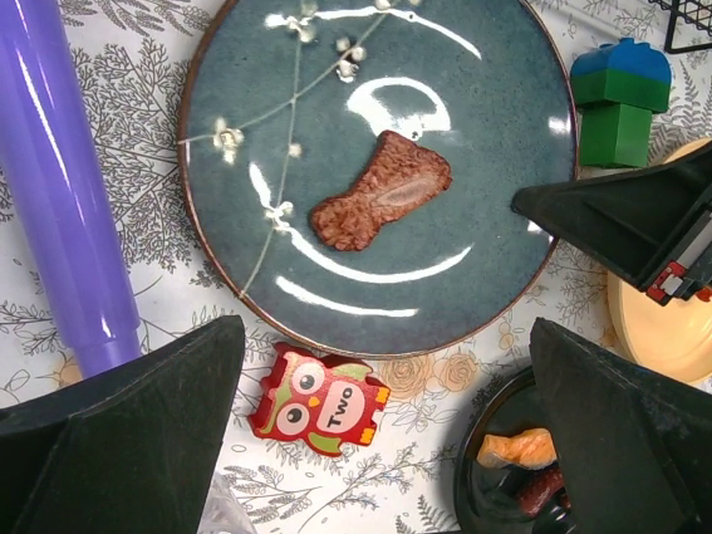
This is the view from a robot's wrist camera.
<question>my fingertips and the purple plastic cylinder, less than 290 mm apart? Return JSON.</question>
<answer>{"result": true}</answer>
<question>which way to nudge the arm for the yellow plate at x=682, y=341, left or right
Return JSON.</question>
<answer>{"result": "right"}</answer>
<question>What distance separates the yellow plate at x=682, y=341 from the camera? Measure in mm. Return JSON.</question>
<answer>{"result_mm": 422}</answer>
